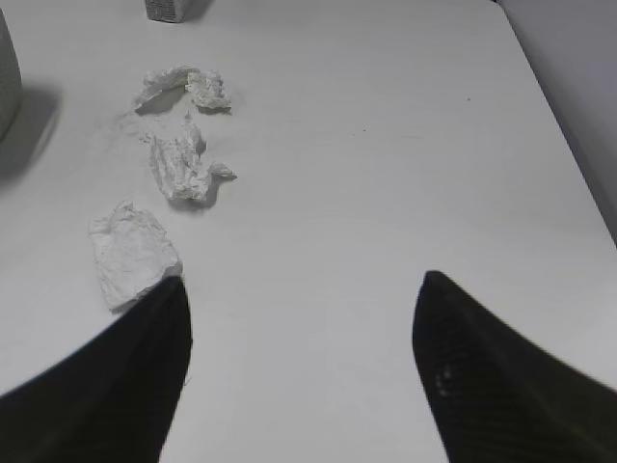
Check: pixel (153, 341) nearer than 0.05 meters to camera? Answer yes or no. No
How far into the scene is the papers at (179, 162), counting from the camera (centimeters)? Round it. ~40 centimeters
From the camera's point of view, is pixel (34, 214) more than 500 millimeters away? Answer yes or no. No
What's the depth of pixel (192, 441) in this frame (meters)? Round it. ~0.28 meters
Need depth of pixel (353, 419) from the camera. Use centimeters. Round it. ~29 centimeters
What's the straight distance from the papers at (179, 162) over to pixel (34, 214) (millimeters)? ~119 millimeters
